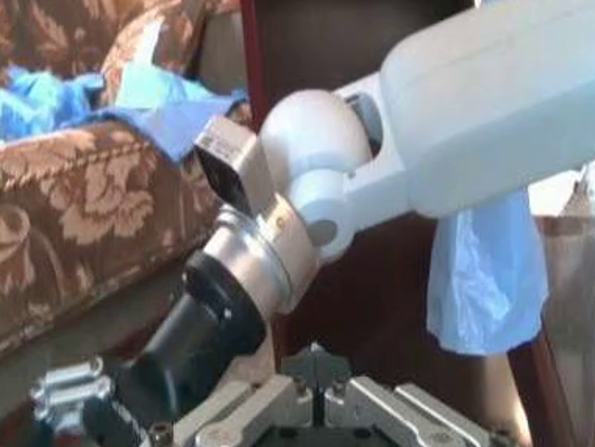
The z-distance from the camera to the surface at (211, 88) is 1.41 m.
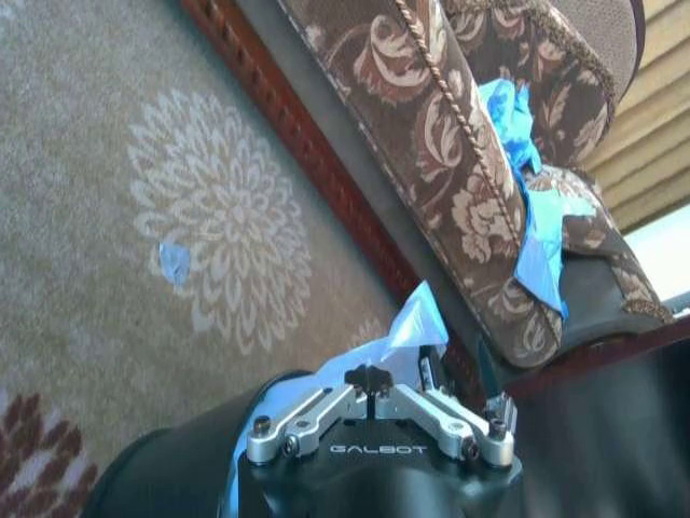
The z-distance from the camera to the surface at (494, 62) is 1.21 m.
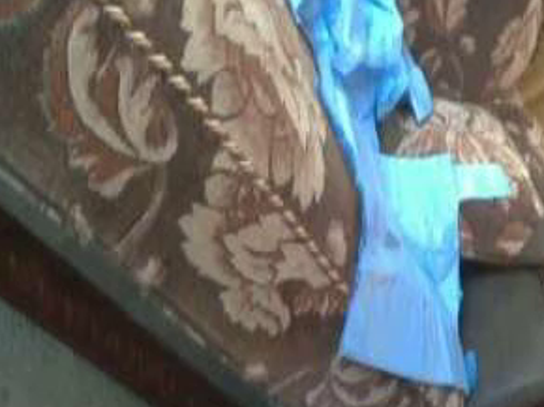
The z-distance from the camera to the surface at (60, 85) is 0.59 m.
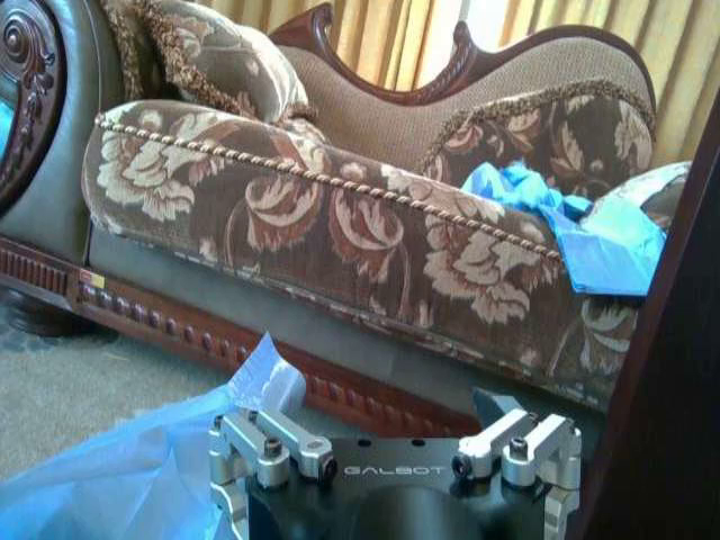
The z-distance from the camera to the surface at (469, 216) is 0.65 m.
